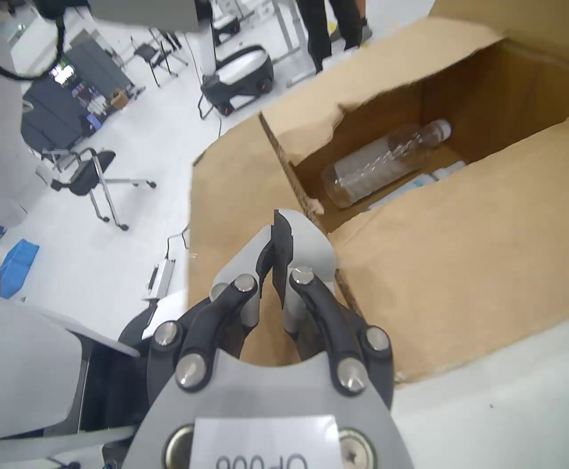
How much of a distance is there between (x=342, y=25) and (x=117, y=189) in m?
2.56

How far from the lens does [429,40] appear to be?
19.5cm

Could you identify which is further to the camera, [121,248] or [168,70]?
[168,70]

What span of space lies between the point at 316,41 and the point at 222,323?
5.739 ft

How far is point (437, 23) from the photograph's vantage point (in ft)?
0.66

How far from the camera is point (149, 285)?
1358mm

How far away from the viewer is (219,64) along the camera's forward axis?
1.88 meters

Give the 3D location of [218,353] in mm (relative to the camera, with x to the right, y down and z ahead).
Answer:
(-17, 37, 63)

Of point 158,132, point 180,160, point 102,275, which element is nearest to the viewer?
point 102,275

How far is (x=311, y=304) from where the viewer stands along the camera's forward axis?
76 millimetres

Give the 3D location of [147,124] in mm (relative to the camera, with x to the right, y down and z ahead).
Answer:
(-1728, -1416, 2832)

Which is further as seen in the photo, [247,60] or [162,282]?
[247,60]

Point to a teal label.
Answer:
(426,180)

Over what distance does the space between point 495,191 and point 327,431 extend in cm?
17.1

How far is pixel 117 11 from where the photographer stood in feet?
0.23

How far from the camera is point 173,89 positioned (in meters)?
3.13

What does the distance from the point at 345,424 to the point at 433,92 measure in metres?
0.37

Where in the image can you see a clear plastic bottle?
[382, 164]

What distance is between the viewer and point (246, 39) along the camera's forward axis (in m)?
2.95
